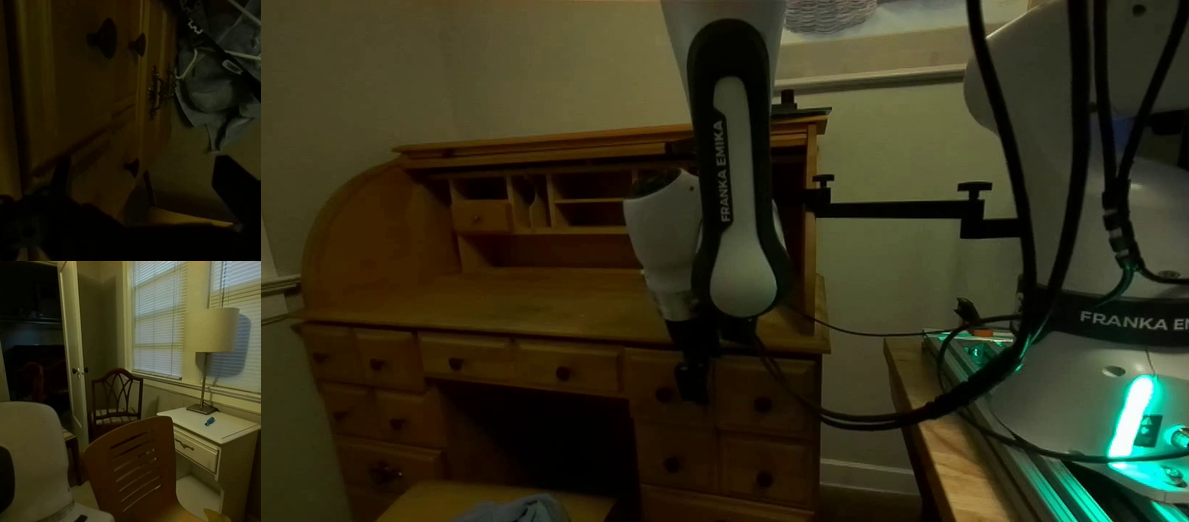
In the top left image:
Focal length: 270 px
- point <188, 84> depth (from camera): 75.9 cm.
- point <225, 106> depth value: 73.2 cm.
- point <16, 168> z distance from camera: 16.0 cm.
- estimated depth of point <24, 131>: 15.9 cm.
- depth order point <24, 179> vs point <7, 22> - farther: Point <24, 179>.
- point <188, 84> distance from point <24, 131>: 65.2 cm.
